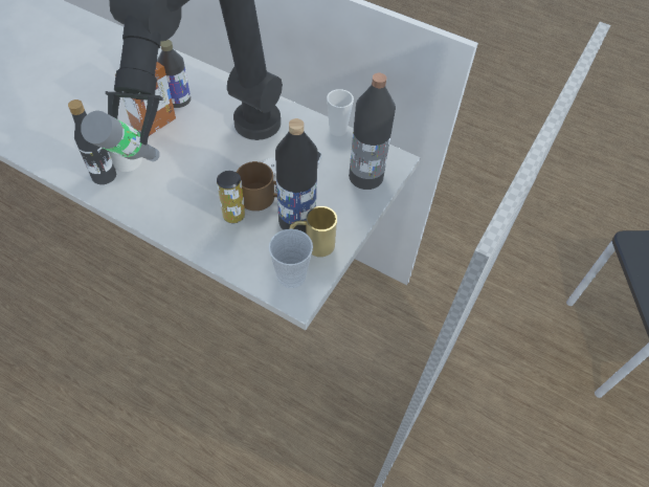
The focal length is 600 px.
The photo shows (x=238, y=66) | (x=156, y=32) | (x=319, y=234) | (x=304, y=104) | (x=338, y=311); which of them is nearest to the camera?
(x=156, y=32)

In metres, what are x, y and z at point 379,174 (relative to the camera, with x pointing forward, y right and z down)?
(1.443, 0.133, -0.167)

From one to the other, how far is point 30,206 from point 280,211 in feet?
5.597

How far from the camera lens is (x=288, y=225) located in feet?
4.486

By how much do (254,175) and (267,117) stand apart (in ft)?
0.618

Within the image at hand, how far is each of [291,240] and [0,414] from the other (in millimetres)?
1446

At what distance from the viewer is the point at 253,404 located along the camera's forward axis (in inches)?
83.44

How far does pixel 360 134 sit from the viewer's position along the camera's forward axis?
1338mm

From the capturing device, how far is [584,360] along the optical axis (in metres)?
2.259

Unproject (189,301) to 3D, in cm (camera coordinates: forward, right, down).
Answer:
(234.9, -53.0, 22.7)

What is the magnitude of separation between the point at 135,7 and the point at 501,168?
2.053 meters

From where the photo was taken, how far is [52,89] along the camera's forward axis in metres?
1.645

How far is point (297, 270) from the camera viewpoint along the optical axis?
4.058 ft

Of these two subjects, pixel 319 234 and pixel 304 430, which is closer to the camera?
pixel 319 234

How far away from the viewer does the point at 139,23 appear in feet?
3.780

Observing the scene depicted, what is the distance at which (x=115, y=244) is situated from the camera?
249.0 centimetres

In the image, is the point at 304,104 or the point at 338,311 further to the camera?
the point at 338,311

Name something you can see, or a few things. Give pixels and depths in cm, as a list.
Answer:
- can (230, 196): 131.8 cm
- mug (256, 179): 146.3 cm
- bottle (91, 153): 136.8 cm
